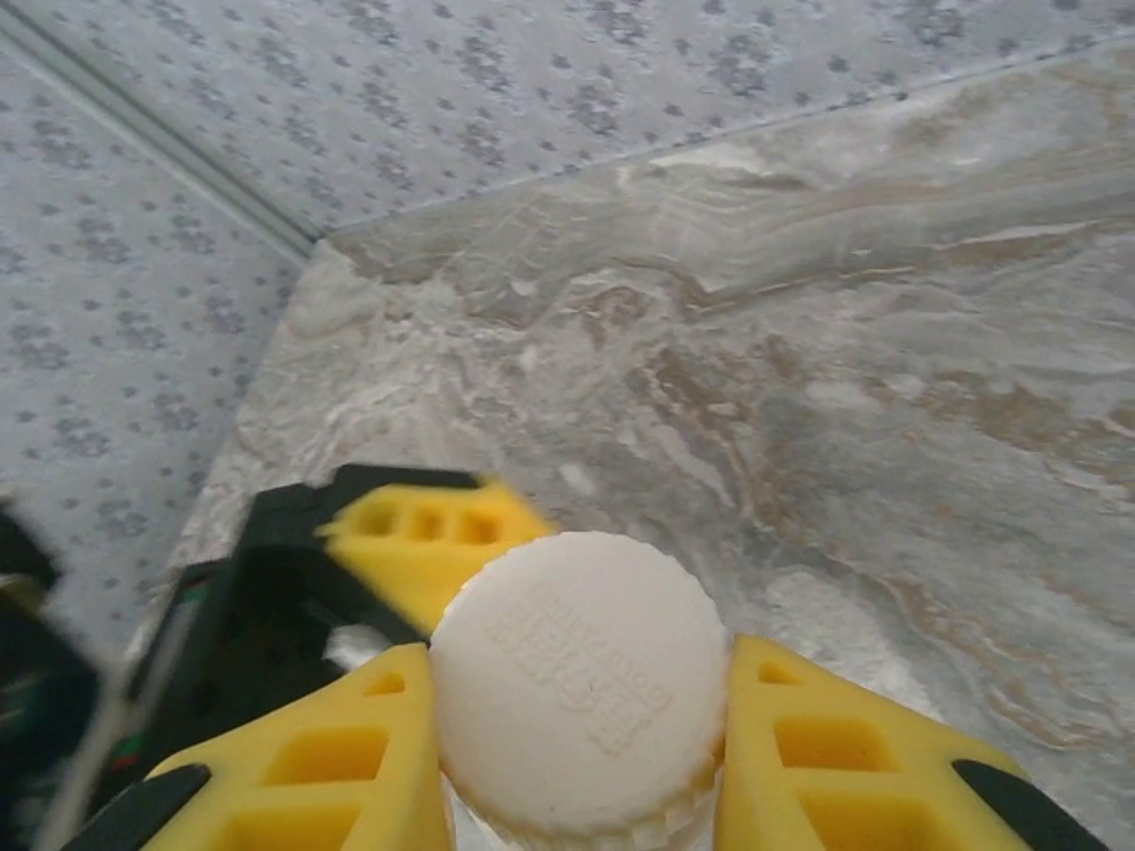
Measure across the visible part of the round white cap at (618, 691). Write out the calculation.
Physical span ≈ 3.5 cm
Edge pixels: (437, 691), (726, 691)
Span in pixels = 726 − 437 = 289 px
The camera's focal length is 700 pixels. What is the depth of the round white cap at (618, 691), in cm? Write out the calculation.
Distance from the camera = focal length × physical span / span in pixels = 700 × 3.5 / 289 = 8.5 cm
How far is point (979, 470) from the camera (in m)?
0.30
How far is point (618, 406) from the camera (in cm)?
42.7
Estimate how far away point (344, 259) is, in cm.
70.8
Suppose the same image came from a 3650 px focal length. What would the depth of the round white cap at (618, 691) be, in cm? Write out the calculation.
Distance from the camera = focal length × physical span / span in pixels = 3650 × 3.5 / 289 = 44.2 cm
